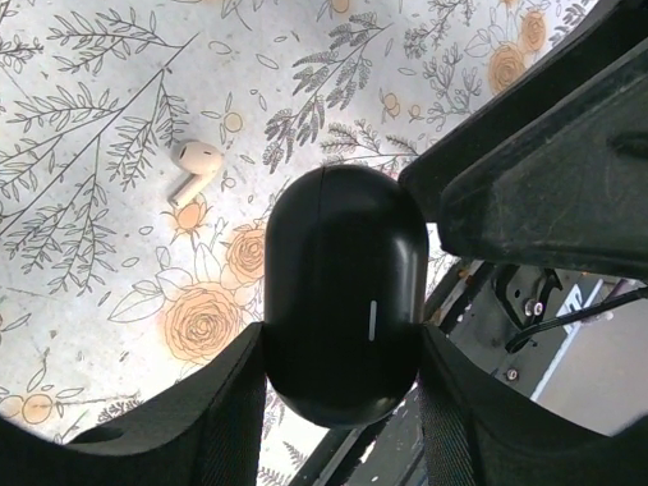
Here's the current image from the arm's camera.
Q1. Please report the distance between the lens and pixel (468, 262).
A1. 38.1 centimeters

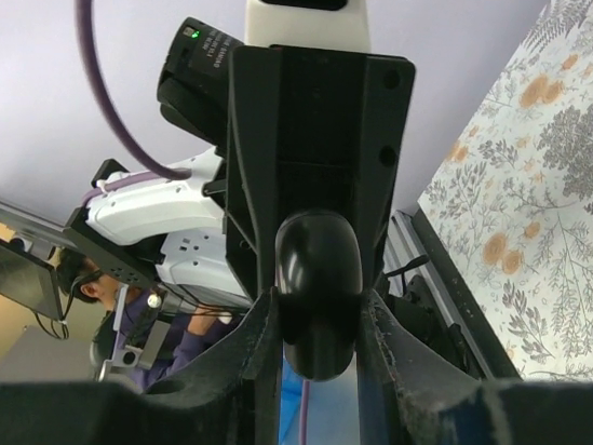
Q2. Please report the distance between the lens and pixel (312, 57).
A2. 20.3 centimeters

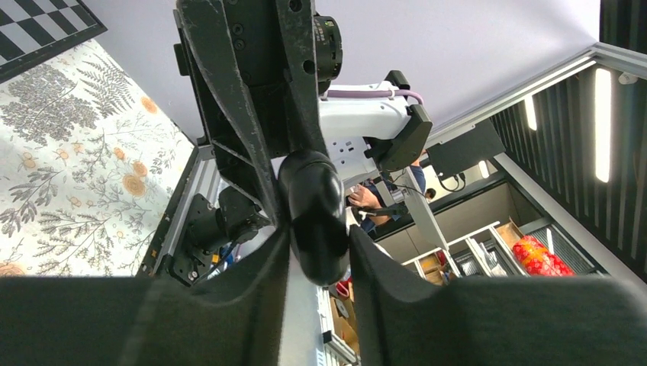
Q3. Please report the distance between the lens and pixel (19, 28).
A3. 42.9 centimeters

